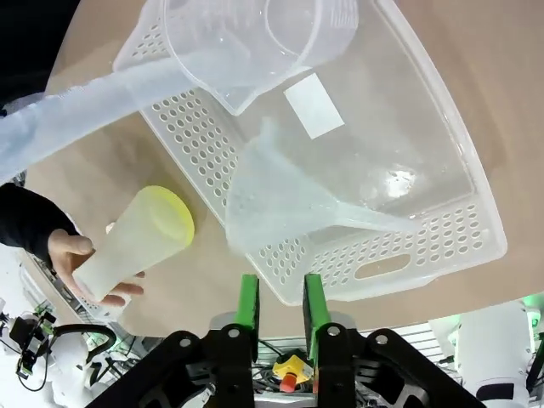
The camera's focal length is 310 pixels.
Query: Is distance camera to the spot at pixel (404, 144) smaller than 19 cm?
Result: no
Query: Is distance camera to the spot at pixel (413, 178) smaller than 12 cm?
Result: no
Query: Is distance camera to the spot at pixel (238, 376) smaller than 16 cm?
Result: yes
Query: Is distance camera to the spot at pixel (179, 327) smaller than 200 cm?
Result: yes
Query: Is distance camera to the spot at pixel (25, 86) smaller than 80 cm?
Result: yes
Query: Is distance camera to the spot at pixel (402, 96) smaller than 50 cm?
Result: yes
